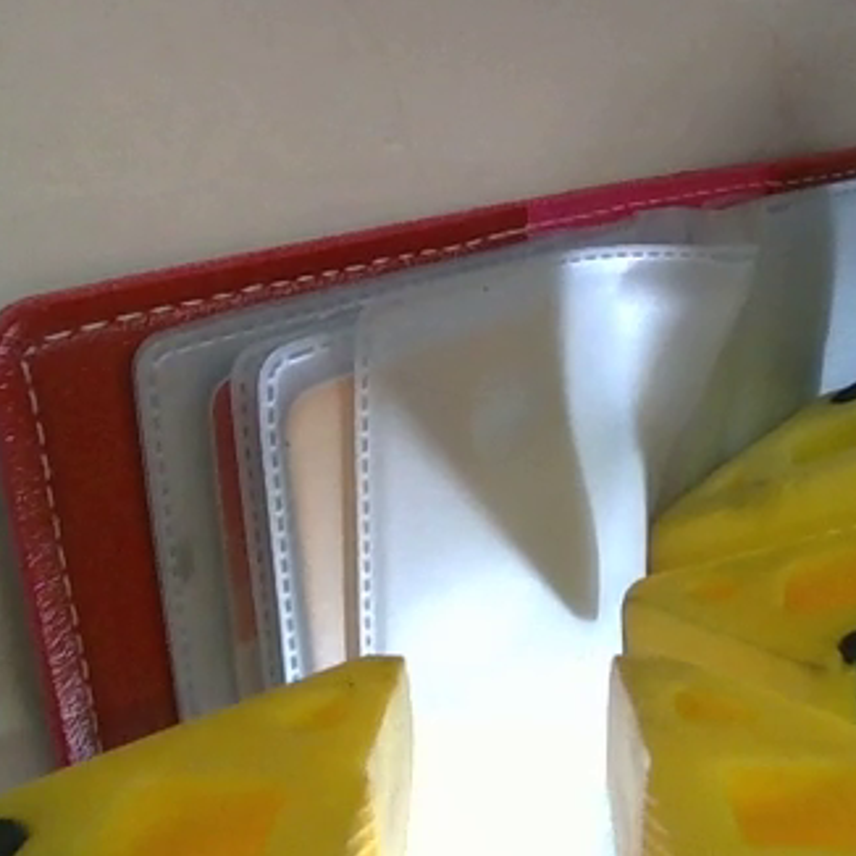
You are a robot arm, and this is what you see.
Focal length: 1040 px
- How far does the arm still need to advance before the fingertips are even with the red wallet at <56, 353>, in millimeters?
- About 8 mm along the axis.
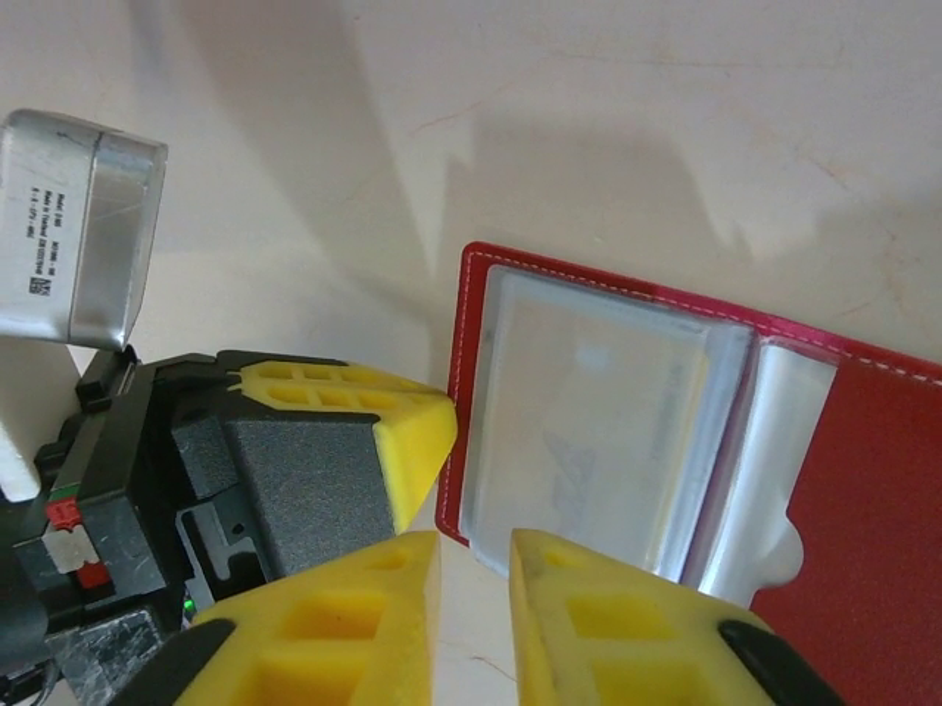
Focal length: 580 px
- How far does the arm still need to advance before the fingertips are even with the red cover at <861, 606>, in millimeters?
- About 15 mm along the axis.
